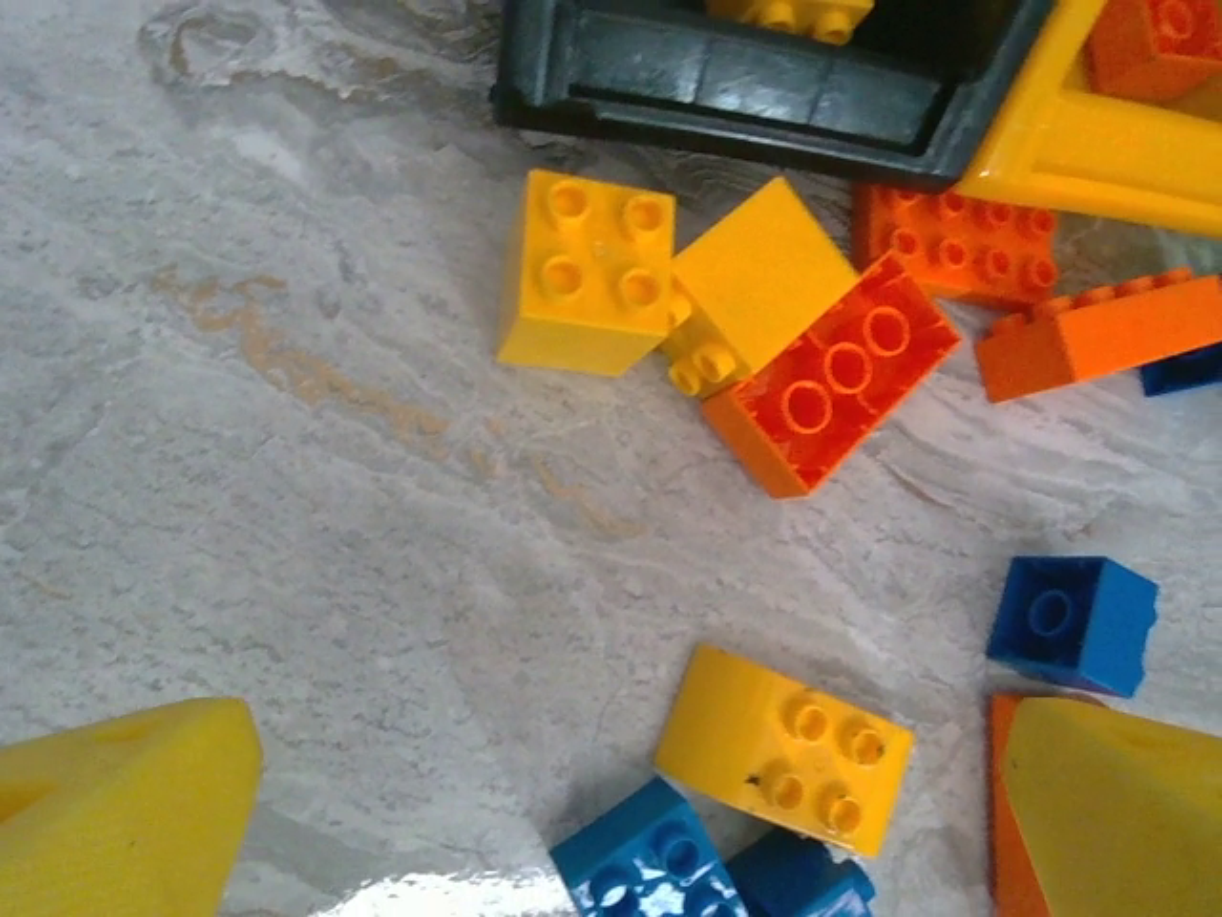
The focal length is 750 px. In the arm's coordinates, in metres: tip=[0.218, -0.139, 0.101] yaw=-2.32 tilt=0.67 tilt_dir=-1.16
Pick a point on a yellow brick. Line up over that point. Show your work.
Yellow brick: pixel (760, 744)
Where the gripper would land: (517, 666)
Offset right in the picture ≈ 0.055 m
Offset up in the picture ≈ -0.018 m
Picture right, in the arm's axes = (cos(yaw), sin(yaw)) = (cos(-2.32), sin(-2.32)) = (-0.681, -0.732)
Picture up, in the arm's axes = (-sin(yaw), cos(yaw)) = (0.732, -0.681)
Move = offset right · picture right + offset up · picture up = 0.055 · (-0.681, -0.732) + (-0.018) · (0.732, -0.681) = (-0.051, -0.028) m
Goal = tip + move = (0.218, -0.139) + (-0.051, -0.028) = (0.167, -0.167) m
Length of the move = √((-0.051)² + (-0.028)²) = 0.058 m
Already lined up (within 0.02 m)? 0.058 ≥ 0.02, so no
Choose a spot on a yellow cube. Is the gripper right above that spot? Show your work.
Yellow cube: pixel (766, 272)
Where the gripper would land: (517, 666)
Offset right in the picture ≈ 0.051 m
Offset up in the picture ≈ 0.089 m
Picture right, in the arm's axes = (cos(yaw), sin(yaw)) = (cos(-2.32), sin(-2.32)) = (-0.681, -0.732)
Picture up, in the arm's axes = (-sin(yaw), cos(yaw)) = (0.732, -0.681)
Move = offset right · picture right + offset up · picture up = 0.051 · (-0.681, -0.732) + 0.089 · (0.732, -0.681) = (0.030, -0.098) m
Goal = tip + move = (0.218, -0.139) + (0.030, -0.098) = (0.248, -0.237) m
Length of the move = √(0.030² + (-0.098)²) = 0.102 m
Lined up (within 0.02 m)? 0.102 ≥ 0.02, so no
